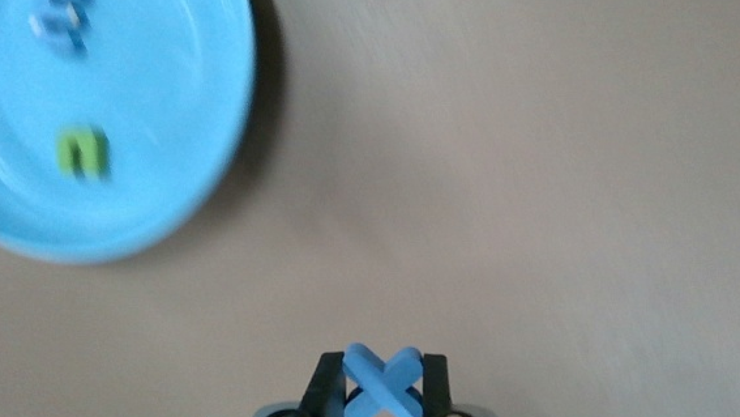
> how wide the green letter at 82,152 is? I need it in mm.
26
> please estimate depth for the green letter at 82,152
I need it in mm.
260
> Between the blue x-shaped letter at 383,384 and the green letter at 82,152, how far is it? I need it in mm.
214
